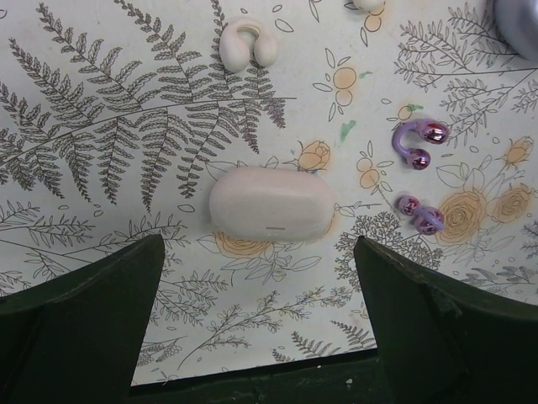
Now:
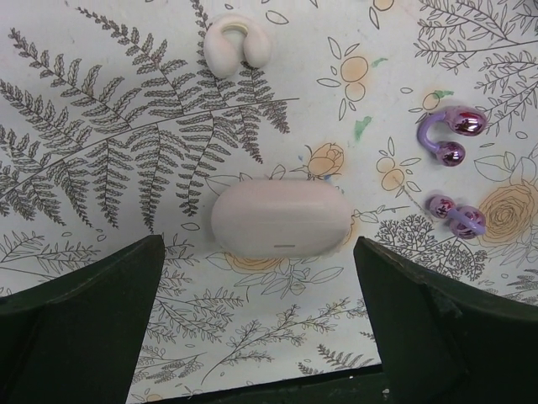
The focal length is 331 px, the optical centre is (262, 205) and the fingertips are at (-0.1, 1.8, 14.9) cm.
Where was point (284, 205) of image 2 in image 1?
[279, 191]
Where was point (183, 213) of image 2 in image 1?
[181, 194]
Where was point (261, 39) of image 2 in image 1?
[271, 42]
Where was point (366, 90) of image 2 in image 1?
[353, 97]
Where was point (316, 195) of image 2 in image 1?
[306, 186]
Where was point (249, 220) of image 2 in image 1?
[246, 201]
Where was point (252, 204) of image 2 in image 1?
[250, 187]
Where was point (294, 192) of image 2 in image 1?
[287, 181]
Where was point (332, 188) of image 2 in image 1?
[320, 181]
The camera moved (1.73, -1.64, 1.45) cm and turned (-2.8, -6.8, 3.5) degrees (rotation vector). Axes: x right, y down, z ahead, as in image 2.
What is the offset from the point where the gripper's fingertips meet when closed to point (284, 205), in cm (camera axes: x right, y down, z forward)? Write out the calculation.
Same point in image 1: (279, 191)
Lens distortion: small
With the camera's turn undone = (279, 191) rotated by (2.8, 6.8, -3.5) degrees = (318, 172)
Shift in x = 318 − 284 = 34 px
Pixels from centre = 318 − 262 = 56 px
Depth = (focal length × move right − pixels from centre × move ahead) / shift = (331 × 1.73 − 56 × 1.45) / 34 = (572.63 − 81.2) / 34 = 491.43 / 34 = 14.5 cm
Right of the camera = (x − centre x) × depth / focal length = (284 − 262) × 14.5 / 331 = 1.0 cm
Down from the camera = (y − centre y) × depth / focal length = (205 − 205) × 14.5 / 331 = 0.0 cm
Offset = (right, down, depth) − fingertips = (1.0, 0.0, 14.5) − (-0.1, 1.8, 14.9) = (1.1, -1.8, -0.4) cm
If I closed now, would that point be between the fingertips? maybe
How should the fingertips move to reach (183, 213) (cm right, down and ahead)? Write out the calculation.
Same point in image 1: (181, 194)
Lens distortion: small
With the camera's turn undone = (181, 194) rotated by (2.8, 6.8, -3.5) degrees = (220, 182)
Shift in x = 220 − 183 = 37 px
Pixels from centre = 220 − 262 = -42 px
Depth = (focal length × move right − pixels from centre × move ahead) / shift = (331 × 1.73 − (-42) × 1.45) / 37 = (572.63 − (-60.9)) / 37 = 633.53 / 37 = 17.1 cm
Right of the camera = (x − centre x) × depth / focal length = (183 − 262) × 17.1 / 331 = -4.1 cm
Down from the camera = (y − centre y) × depth / focal length = (213 − 205) × 17.1 / 331 = 0.4 cm
Offset = (right, down, depth) − fingertips = (-4.1, 0.4, 17.1) − (-0.1, 1.8, 14.9) = (-4.0, -1.4, 2.2) cm
If I closed now, would that point be between the fingertips? no
